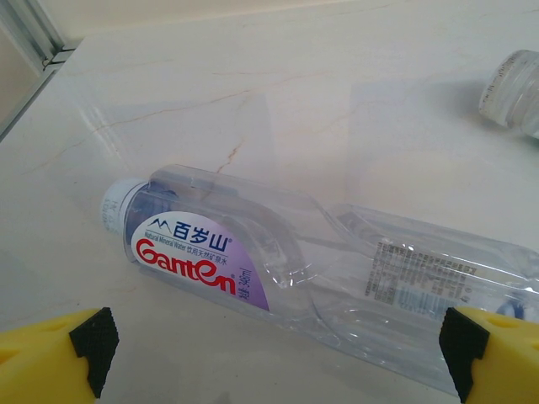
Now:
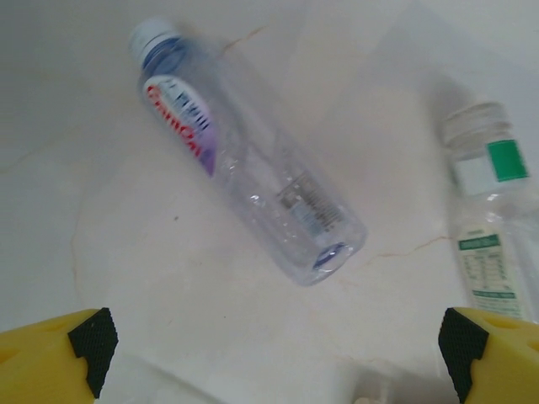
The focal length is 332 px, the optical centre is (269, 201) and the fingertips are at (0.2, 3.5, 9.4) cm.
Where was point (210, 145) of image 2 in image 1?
[243, 264]
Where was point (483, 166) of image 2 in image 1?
out of view
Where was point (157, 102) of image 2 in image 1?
[154, 255]
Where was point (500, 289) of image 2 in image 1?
out of view
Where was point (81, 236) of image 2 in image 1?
out of view
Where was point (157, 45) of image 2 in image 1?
[131, 199]
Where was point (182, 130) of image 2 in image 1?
[198, 270]
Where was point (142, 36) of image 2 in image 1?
[114, 201]
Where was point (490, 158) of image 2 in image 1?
out of view
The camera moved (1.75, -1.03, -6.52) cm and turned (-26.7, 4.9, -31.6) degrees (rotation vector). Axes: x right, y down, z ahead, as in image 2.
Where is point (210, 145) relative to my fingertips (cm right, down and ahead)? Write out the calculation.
In image 1: (243, 264)
Lens distortion: small
Without the rotation = (243, 264) rotated by (26.7, -4.9, 31.6) degrees = (227, 81)
Parallax in y = 81 − 145 = -64 px
Pixels from centre = 81 − 201 = -120 px
Depth = (focal length × move down − pixels from centre × move ahead) / parallax = (332 × (-1.03) − (-120) × (-6.52)) / (-64) = (-341.96 − 782.4) / (-64) = -1124.36 / (-64) = 17.6 cm
Right of the camera = (x − centre x) × depth / focal length = (210 − 269) × 17.6 / 332 = -3.1 cm
Down from the camera = (y − centre y) × depth / focal length = (145 − 201) × 17.6 / 332 = -3.0 cm
Offset = (right, down, depth) − fingertips = (-3.1, -3.0, 17.6) − (0.2, 3.5, 9.4) = (-3.3, -6.5, 8.2) cm
Would closing now pinch that exact spot? no
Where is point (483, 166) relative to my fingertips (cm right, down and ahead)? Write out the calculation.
In image 1: out of view, so can't triangulate
Depth by eye ≈ 21.5 cm
Right of the camera = (x − centre x) × depth / focal length = (483 − 269) × 21.5 / 332 = 13.9 cm
Down from the camera = (y − centre y) × depth / focal length = (166 − 201) × 21.5 / 332 = -2.3 cm
Offset = (right, down, depth) − fingertips = (13.9, -2.3, 21.5) − (0.2, 3.5, 9.4) = (13.7, -5.8, 12.1) cm
Would closing now pinch that exact spot? no
